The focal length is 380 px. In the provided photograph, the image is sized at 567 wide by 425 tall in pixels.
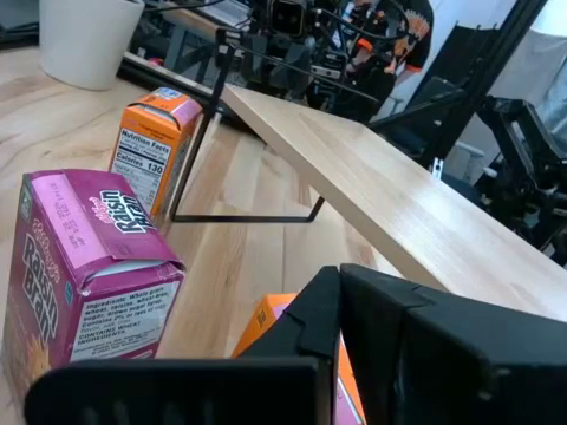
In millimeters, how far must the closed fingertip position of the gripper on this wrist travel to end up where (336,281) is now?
20

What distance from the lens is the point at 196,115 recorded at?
32.8 centimetres

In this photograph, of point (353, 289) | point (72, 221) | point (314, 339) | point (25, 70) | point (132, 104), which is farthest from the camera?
point (25, 70)

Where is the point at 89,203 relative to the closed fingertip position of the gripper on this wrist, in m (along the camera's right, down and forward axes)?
(-0.095, -0.024, 0.051)

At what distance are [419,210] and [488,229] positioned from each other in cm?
9.2

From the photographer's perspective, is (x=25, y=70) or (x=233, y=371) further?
(x=25, y=70)

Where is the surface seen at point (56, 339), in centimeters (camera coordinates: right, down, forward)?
(-8.5, 4.8, 14.5)

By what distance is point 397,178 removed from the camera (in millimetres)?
327

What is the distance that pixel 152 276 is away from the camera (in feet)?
0.48

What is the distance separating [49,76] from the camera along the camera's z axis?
1.727 feet

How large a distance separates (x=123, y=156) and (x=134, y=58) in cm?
48.8

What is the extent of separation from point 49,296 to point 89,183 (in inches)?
1.96

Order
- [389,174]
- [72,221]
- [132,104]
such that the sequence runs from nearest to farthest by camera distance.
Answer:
[72,221]
[132,104]
[389,174]

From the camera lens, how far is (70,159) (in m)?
0.39

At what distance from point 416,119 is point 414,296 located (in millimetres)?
778

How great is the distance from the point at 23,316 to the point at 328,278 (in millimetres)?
155

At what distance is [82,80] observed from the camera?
1.877ft

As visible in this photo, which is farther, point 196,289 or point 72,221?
point 196,289

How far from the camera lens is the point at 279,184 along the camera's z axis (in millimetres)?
556

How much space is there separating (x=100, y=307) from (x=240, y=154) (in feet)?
1.54

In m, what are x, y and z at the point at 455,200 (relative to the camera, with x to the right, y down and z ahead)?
(0.165, -0.012, 0.358)

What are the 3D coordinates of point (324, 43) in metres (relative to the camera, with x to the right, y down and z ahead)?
(0.054, -0.220, 0.495)

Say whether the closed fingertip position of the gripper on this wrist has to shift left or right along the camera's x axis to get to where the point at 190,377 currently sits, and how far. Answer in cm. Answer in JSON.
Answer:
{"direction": "left", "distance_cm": 2.4}

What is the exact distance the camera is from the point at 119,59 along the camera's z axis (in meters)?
0.60

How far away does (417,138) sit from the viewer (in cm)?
83.8

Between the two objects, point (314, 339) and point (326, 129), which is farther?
point (326, 129)

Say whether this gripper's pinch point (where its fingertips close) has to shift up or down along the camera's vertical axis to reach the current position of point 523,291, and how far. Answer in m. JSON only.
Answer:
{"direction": "down", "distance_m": 0.029}
